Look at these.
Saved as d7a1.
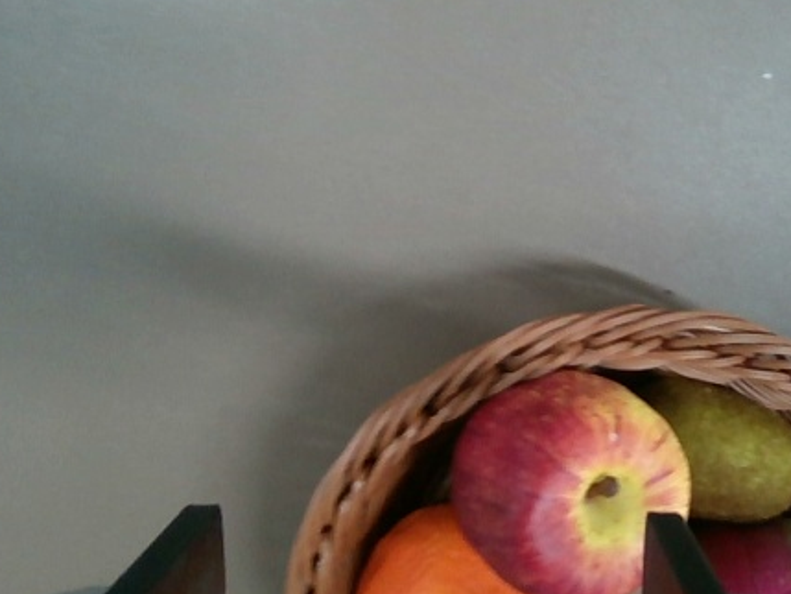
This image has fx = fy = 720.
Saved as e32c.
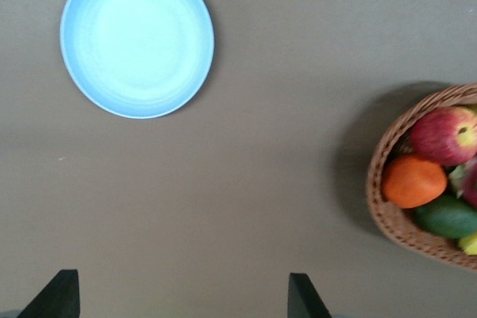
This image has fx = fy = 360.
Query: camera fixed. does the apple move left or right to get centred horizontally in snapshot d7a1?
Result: left
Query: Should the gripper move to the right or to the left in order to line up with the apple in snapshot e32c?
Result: right
